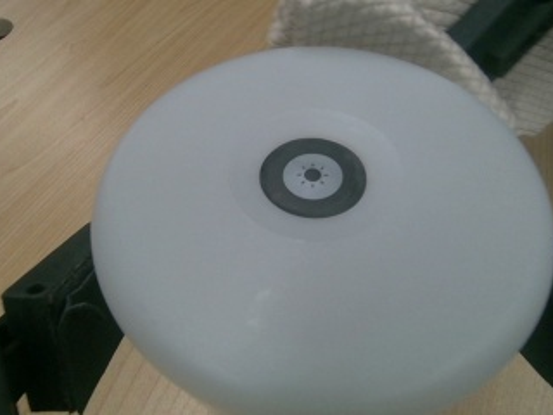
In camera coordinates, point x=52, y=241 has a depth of 202 millimeters.
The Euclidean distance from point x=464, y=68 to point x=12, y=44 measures 367 millimeters.
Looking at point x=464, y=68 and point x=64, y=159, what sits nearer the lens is point x=464, y=68.
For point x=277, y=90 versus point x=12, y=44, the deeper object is point x=12, y=44.
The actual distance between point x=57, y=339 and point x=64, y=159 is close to 208 millimeters.
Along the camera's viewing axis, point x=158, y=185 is 61 millimeters out.
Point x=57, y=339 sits 62 millimeters from the camera.
